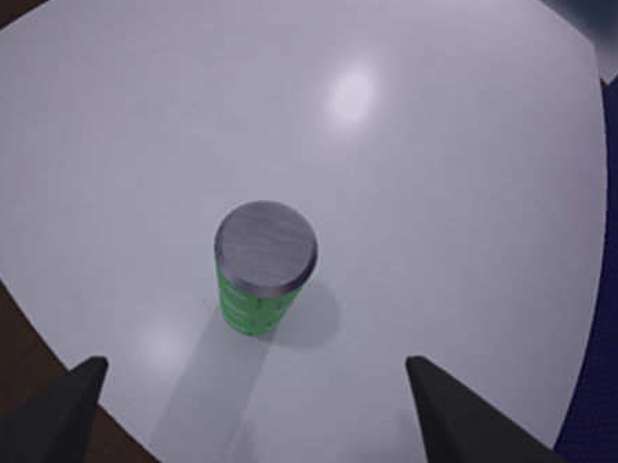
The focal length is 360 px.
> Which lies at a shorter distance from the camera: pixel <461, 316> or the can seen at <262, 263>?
can seen at <262, 263>
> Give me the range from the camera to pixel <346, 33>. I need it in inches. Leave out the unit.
19.4
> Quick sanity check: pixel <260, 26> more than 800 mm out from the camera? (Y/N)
N
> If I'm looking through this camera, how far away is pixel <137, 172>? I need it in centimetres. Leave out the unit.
32.4
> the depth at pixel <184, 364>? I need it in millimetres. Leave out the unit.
261
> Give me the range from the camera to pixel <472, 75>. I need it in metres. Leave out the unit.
0.521
